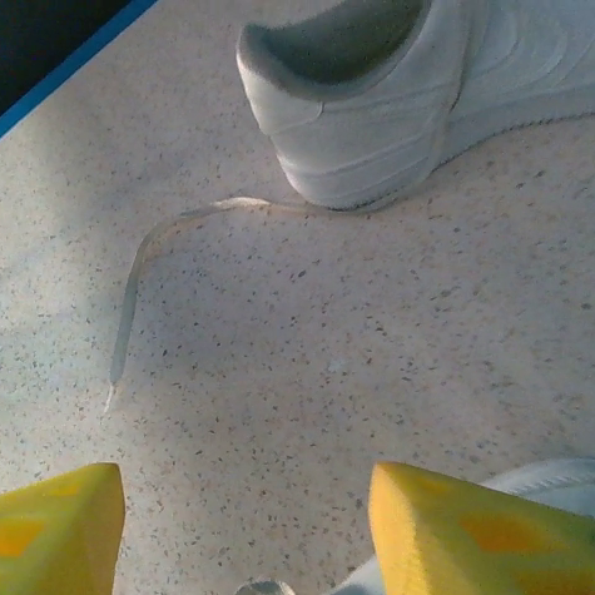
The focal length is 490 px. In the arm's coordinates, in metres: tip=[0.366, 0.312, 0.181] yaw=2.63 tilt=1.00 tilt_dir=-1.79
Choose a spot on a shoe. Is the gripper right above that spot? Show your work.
Shoe: pixel (368, 93)
Where the gripper would land: (392, 527)
Gap right in the picture ≈ 0.030 m, after correcting for the viewing angle (in raw pixels, the point is left of the landing spot)
Gap up in the picture ≈ 0.184 m
Picture right, in the arm's axes = (cos(yaw), sin(yaw)) = (cos(2.63), sin(2.63)) = (-0.872, 0.490)
Picture up, in the arm's axes = (-sin(yaw), cos(yaw)) = (-0.490, -0.872)
Move = gap right * picture right + gap up * picture up = 0.030 * (-0.872, 0.490) + 0.184 * (-0.490, -0.872) = (-0.116, -0.146) m
Goal = tip + move = (0.366, 0.312) + (-0.116, -0.146) = (0.250, 0.166) m
Length of the move = sqrt((-0.116)^2 + (-0.146)^2) = 0.186 m
Lined up (within 0.02 m)? 0.186 >= 0.02, so no
